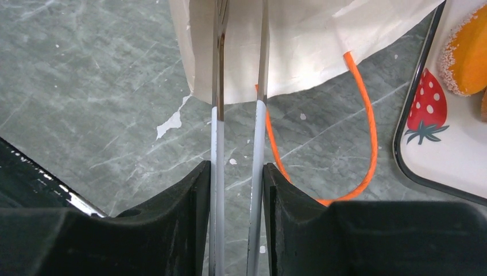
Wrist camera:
**Question:** Does steering the gripper right carry it away from the orange loaf located at (x=464, y=54)? Answer yes or no.
**Answer:** no

**Question:** Assuming the camera doesn't move, which way should the tray located at (x=440, y=137) be pushed sideways so it sits in the horizontal centre of the image?
**Answer:** left

**Question:** To be placed on the orange loaf located at (x=464, y=54), does the tray located at (x=440, y=137) have to go down or up in the frame?
**Answer:** up

